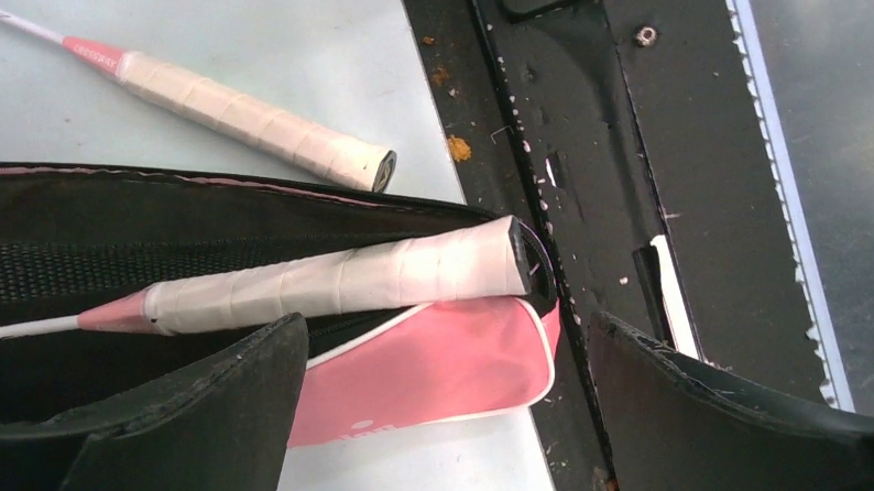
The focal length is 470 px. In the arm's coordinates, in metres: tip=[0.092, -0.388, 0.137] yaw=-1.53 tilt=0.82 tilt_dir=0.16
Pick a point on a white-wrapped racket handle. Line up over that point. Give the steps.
White-wrapped racket handle: pixel (458, 264)
Going straight down, the gripper lands at: (460, 304)
Error right in the picture ≈ 0.000 m
Error up in the picture ≈ 0.015 m
Picture right, in the arm's axes = (cos(yaw), sin(yaw)) = (cos(-1.53), sin(-1.53)) = (0.041, -0.999)
Picture up, in the arm's axes = (-sin(yaw), cos(yaw)) = (0.999, 0.041)
Move = error right × picture right + error up × picture up = 0.000 × (0.041, -0.999) + 0.015 × (0.999, 0.041) = (0.015, 0.001) m
Goal = tip + move = (0.092, -0.388) + (0.015, 0.001) = (0.107, -0.387) m
Distance to move = √(0.015² + 0.001²) = 0.015 m
Lined up before the move (within 0.02 m)? 0.015 < 0.02, so yes
